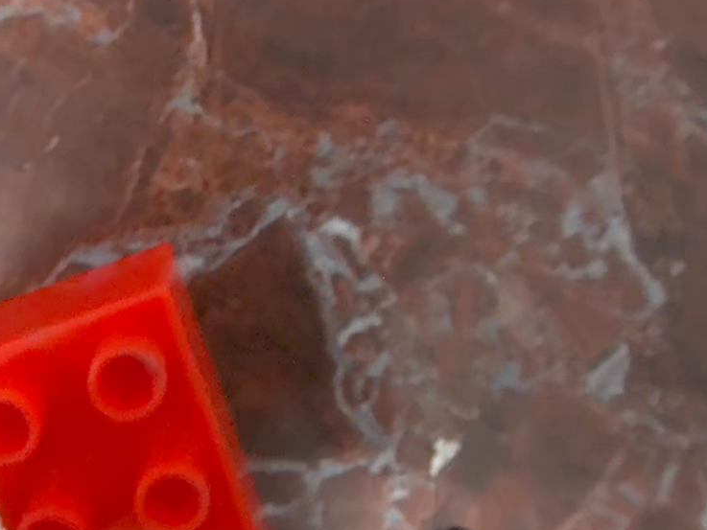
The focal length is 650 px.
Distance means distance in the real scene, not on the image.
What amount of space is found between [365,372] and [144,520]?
0.04 meters

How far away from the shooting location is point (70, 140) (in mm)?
86

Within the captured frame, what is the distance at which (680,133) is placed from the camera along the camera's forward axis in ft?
0.36

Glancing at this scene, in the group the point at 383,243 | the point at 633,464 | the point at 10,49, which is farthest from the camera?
the point at 633,464

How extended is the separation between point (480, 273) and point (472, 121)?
0.074ft

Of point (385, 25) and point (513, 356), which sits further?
point (513, 356)

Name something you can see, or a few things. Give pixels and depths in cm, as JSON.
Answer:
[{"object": "red brick", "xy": [131, 503], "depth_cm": 8.2}]

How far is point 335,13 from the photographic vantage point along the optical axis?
91 millimetres

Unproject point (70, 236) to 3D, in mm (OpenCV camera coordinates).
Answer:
(-42, -4, 90)

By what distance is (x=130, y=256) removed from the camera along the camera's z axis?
9.2 centimetres

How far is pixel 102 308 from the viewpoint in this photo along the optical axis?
7.6cm

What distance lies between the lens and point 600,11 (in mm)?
101

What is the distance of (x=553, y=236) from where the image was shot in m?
0.11

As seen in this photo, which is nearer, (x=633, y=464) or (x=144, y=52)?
(x=144, y=52)

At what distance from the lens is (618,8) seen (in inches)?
4.01

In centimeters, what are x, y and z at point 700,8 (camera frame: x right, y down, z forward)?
(4.8, -3.6, 10.5)

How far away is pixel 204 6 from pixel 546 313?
2.75 inches

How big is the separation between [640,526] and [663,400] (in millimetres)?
22
